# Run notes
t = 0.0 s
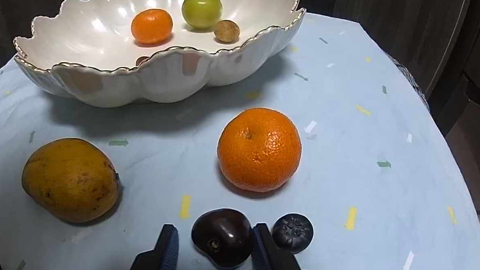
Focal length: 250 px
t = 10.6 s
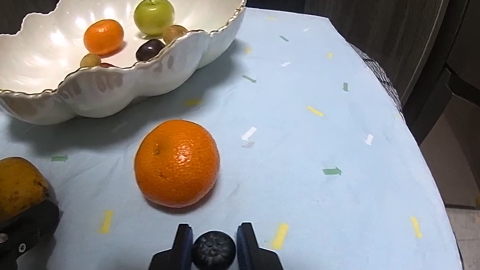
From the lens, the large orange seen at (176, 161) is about 11.6 cm away.
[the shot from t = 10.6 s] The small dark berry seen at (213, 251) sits 11.3 cm from the camera.
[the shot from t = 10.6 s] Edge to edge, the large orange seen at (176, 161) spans 4.4 cm.
